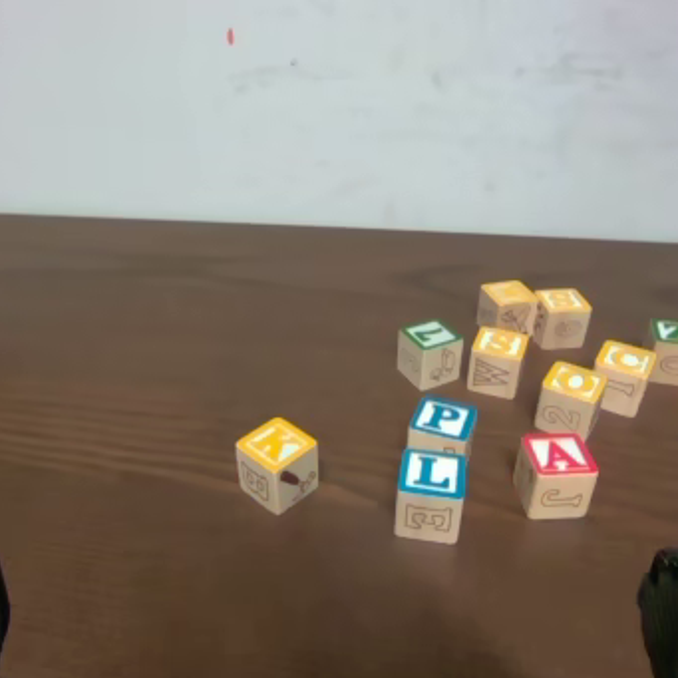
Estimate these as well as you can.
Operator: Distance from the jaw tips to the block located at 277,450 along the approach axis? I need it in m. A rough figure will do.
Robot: 0.19
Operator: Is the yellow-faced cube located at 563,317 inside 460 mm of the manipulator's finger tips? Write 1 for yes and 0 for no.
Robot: 1
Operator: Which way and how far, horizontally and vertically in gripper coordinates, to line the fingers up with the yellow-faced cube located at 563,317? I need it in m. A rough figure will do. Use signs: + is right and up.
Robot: (0.16, -0.09)
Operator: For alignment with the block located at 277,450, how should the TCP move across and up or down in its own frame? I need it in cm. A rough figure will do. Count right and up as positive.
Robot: (-2, -11)
